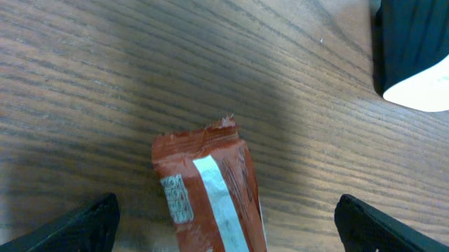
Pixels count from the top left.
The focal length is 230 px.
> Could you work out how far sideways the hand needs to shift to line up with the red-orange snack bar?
Left by 0.6cm.
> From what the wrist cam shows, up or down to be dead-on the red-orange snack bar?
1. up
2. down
1
